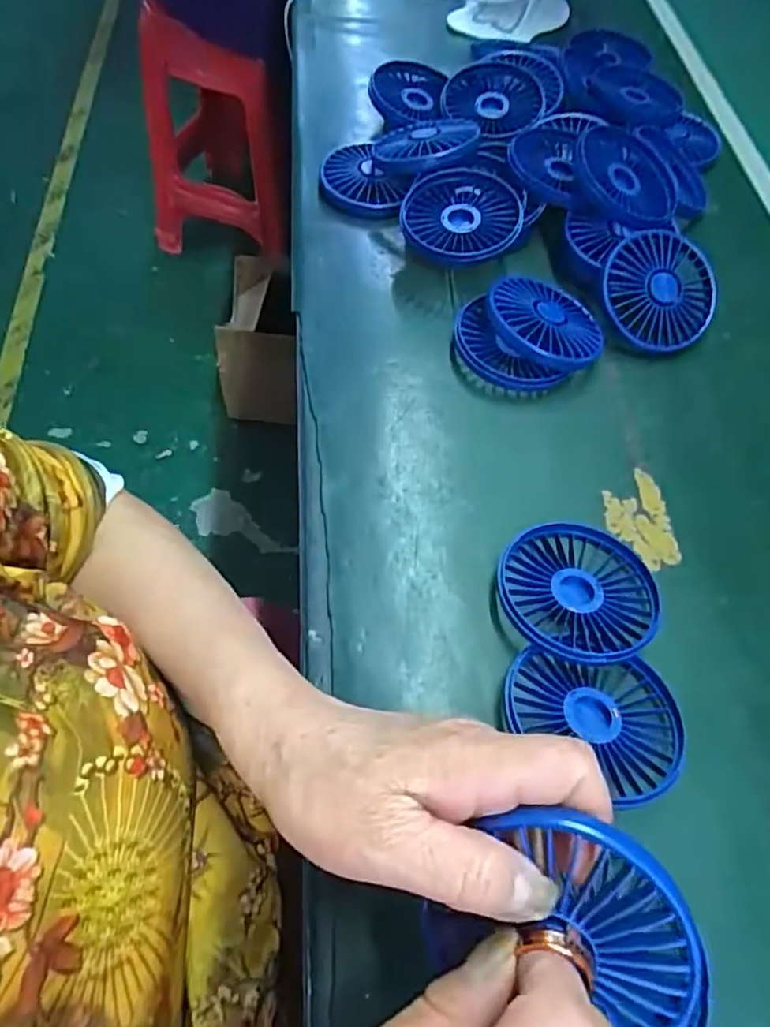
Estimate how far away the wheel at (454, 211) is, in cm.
48.1
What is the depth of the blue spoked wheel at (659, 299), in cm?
45.7
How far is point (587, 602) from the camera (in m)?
0.34
